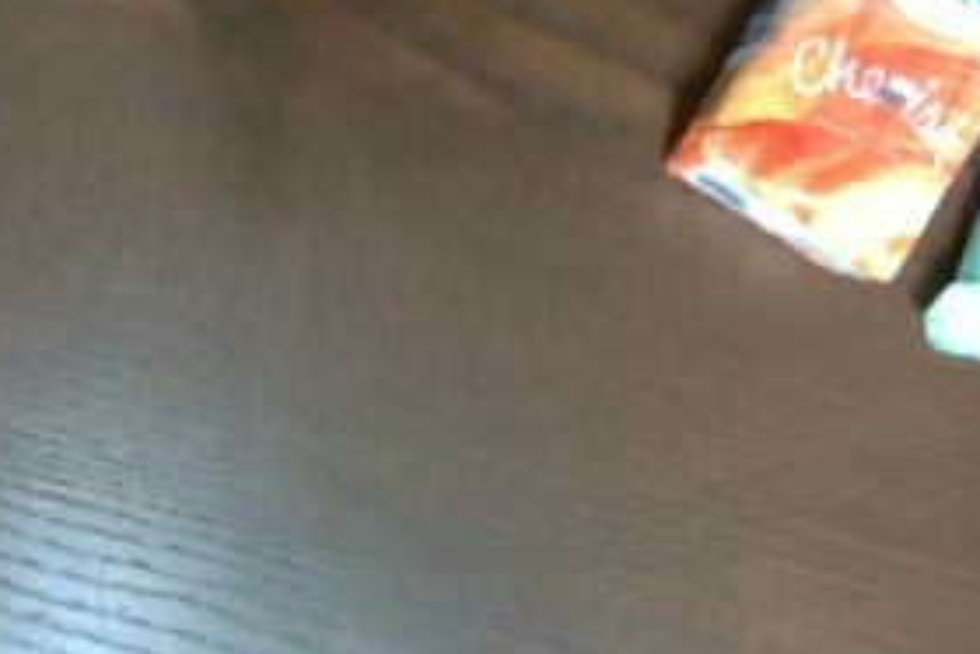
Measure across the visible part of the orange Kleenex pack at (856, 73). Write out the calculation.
True size ≈ 5.2 cm
Opposite edges: (761, 15), (970, 143)
Apparent size = sqrt((970 - 761)^2 + (143 - 15)^2) = 245 px
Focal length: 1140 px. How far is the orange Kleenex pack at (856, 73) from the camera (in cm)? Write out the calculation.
Depth = focal length * true size / apparent size = 1140 * 5.2 / 245 = 24.2 cm
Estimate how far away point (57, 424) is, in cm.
27.0
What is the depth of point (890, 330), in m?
0.279
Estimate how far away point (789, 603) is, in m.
0.284
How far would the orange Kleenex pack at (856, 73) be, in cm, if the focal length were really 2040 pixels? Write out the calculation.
Depth = focal length * true size / apparent size = 2040 * 5.2 / 245 = 43.3 cm
